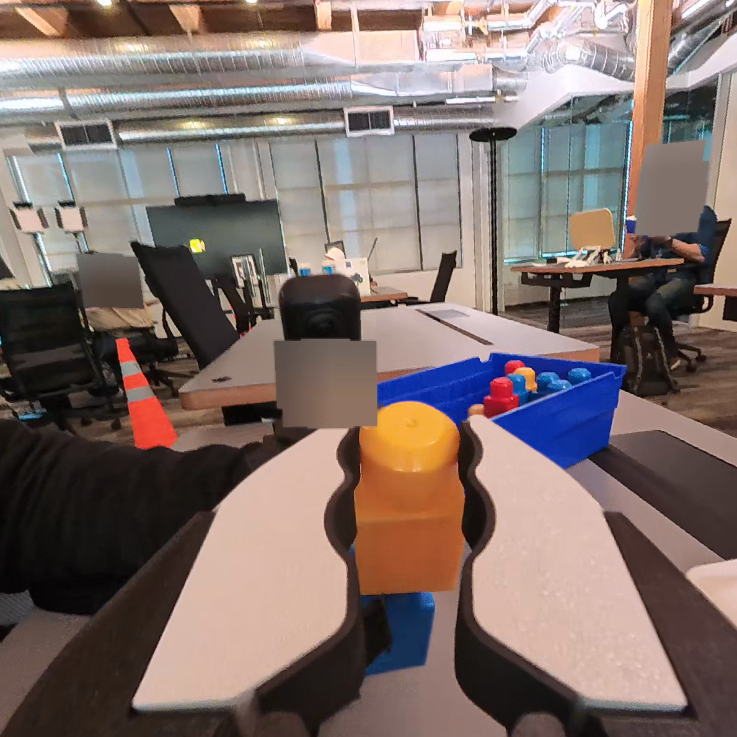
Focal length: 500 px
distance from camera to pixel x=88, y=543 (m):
0.39
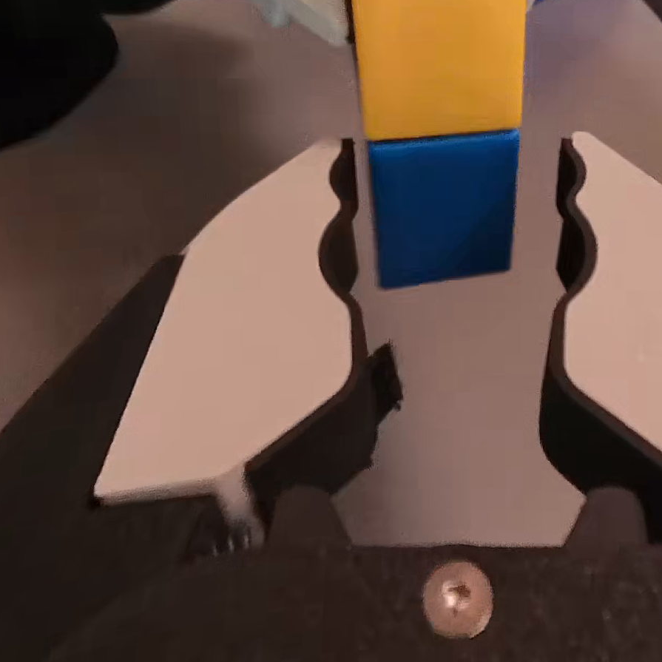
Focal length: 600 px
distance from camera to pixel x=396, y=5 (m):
0.09
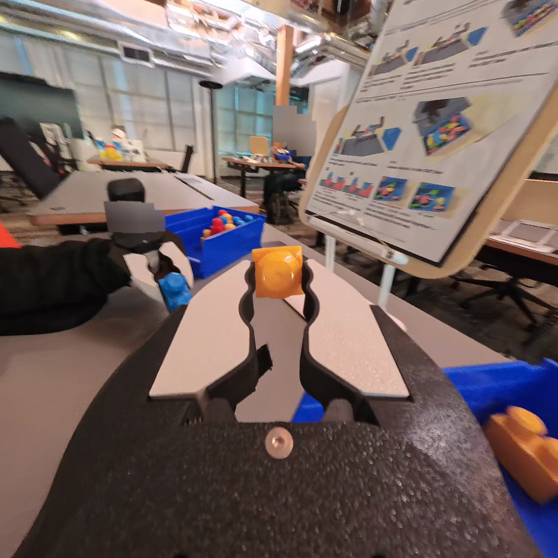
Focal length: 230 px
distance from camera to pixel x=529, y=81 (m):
0.24
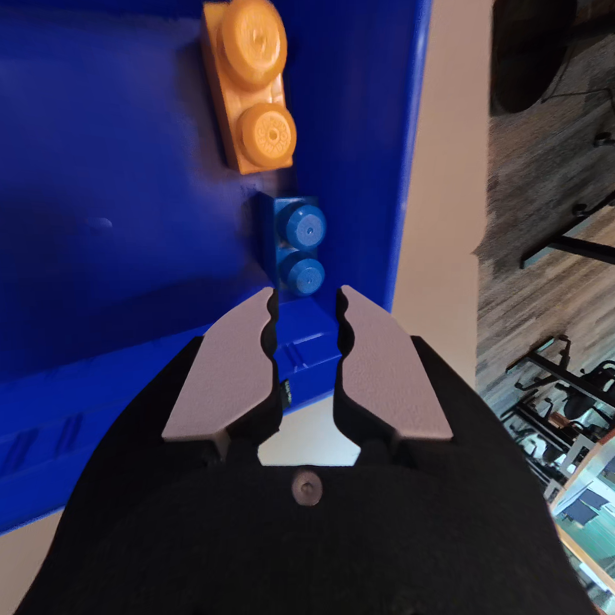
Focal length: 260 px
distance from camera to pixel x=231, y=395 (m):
0.07
